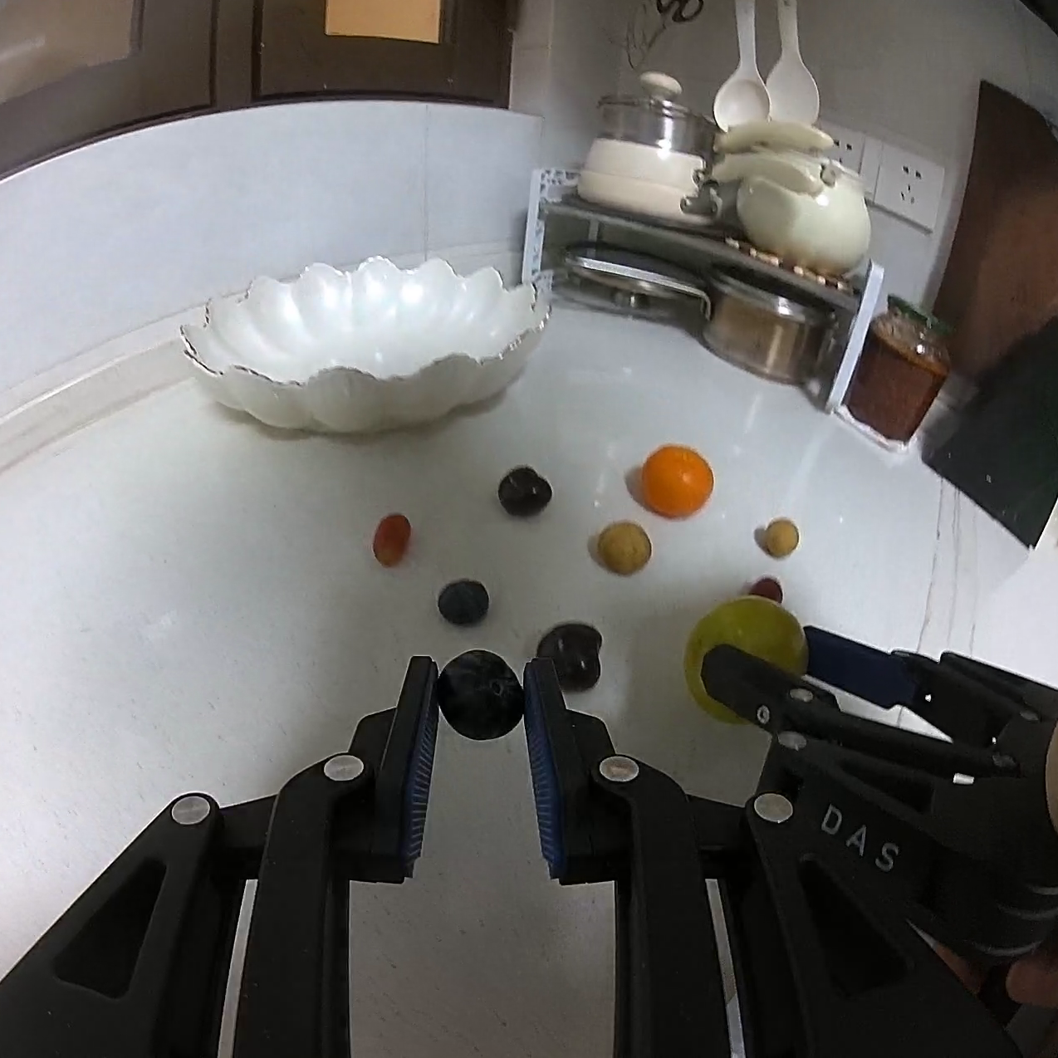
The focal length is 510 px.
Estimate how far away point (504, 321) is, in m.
0.401
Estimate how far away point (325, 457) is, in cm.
31.8
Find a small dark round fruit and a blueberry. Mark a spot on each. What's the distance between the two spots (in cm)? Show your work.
Small dark round fruit: at (478, 692), depth: about 11.2 cm
Blueberry: at (465, 602), depth: about 22.4 cm
Gap in the image plane: about 0.9 cm
Depth gap = 22.4 - 11.2 = 11.2 cm
Total distance = sqrt(gap in the image plane^2 + depth gap^2) = sqrt(0.9^2 + 11.2^2) = 11.2 cm
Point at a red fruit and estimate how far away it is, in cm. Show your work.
Pixel: (395, 531)
Edge pixels: (383, 565), (399, 514)
Span in pixels = sqrt((399 - 383)^2 + (565 - 514)^2) = 53 px
Actual span: about 2.8 cm
Distance from the camera = focal length * actual span / span in pixels = 510 * 2.8 / 53 = 26.9 cm
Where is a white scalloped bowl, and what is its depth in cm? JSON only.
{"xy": [372, 347], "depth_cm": 43.2}
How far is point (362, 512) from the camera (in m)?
0.280
